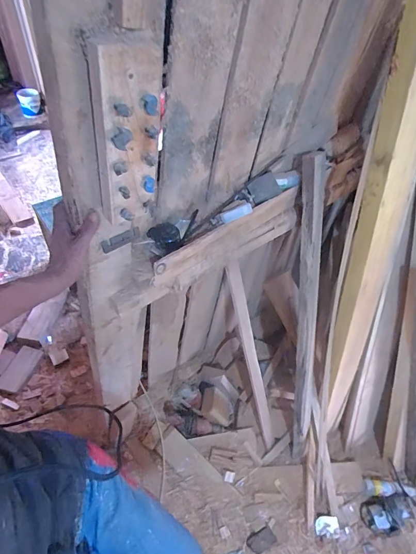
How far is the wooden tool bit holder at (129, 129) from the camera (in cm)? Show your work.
Edges: (114, 35), (132, 223)
Actual span ≈ 27.7 cm
Span in the image = sqrt((132 - 114)^2 + (223 - 35)^2) = 189 px
Focal length ≈ 340 px
Depth = focal length * actual span / span in the image = 340 * 27.7 / 189 = 49.8 cm
